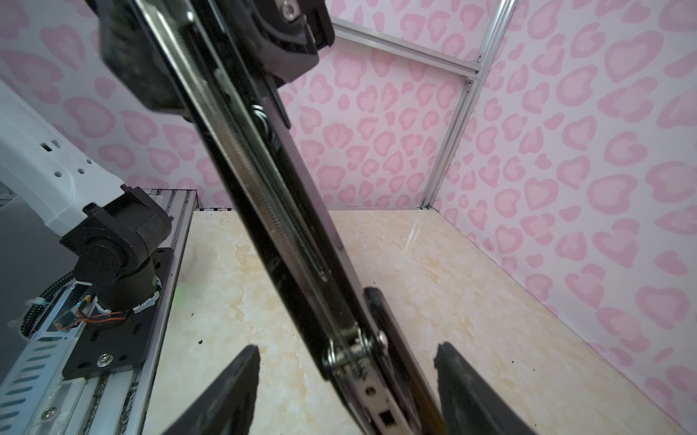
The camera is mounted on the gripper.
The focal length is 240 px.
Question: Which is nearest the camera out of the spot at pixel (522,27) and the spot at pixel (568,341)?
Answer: The spot at pixel (568,341)

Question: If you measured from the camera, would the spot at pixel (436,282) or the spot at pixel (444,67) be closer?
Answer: The spot at pixel (436,282)

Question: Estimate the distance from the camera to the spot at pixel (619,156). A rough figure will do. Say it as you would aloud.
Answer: Forty-six centimetres

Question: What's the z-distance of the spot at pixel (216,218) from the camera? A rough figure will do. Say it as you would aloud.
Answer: Fifty-four centimetres

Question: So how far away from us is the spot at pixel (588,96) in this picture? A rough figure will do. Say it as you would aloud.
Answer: Fifty centimetres

